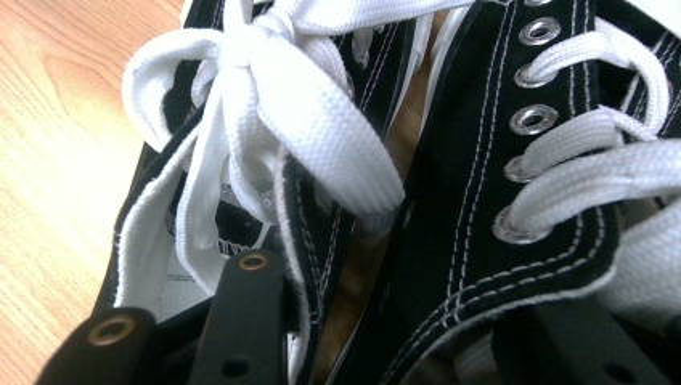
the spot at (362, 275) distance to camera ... 138 millimeters
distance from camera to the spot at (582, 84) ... 84 millimeters
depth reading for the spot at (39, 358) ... 135 millimeters
